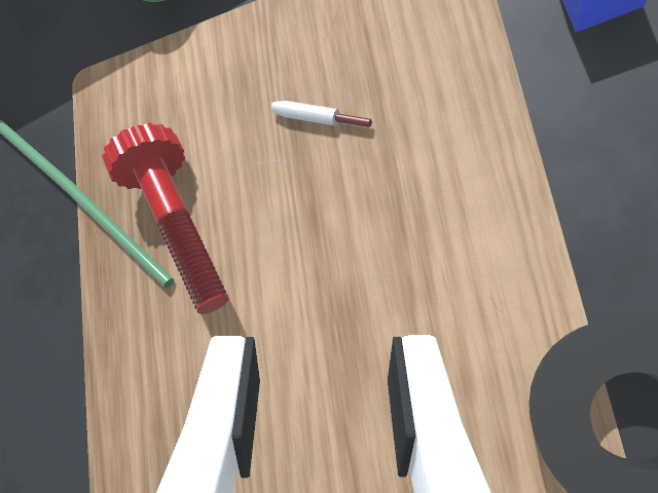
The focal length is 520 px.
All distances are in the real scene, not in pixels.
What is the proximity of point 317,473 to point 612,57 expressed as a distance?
21.9 centimetres

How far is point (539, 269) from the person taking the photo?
0.214 m

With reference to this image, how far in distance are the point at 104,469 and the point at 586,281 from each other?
242 mm

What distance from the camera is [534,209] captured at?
0.219m

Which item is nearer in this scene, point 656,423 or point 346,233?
point 656,423

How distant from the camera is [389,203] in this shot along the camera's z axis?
0.240 metres

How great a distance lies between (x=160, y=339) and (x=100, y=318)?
0.133 ft

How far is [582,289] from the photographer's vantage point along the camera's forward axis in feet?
0.684

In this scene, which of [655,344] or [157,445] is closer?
[655,344]

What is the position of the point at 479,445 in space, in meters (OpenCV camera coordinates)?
(0.060, 0.079, 0.209)

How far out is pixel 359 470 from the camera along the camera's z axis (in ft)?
0.728

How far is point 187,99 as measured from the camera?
28.8cm

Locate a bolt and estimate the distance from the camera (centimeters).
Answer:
(149, 166), 25.5 centimeters

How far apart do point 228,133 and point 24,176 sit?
14.1 centimetres

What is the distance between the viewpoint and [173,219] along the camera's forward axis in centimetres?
24.5

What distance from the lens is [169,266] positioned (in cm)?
27.2

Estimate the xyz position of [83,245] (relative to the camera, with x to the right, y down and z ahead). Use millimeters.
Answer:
(-137, 0, 292)

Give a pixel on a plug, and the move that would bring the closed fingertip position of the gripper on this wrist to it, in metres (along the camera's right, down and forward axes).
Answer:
(317, 114), offset (-0.004, -0.094, 0.111)

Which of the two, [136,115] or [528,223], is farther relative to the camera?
[136,115]
